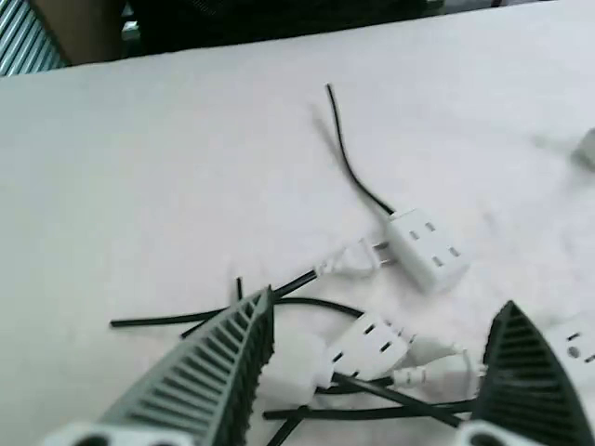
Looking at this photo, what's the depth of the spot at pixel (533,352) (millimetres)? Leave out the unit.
95

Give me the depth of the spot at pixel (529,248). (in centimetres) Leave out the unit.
26

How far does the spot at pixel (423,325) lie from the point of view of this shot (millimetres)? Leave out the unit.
238

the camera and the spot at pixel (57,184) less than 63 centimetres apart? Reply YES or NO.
YES.

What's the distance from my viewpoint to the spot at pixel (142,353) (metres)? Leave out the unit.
0.24

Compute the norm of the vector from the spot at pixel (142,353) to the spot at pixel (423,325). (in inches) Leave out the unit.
6

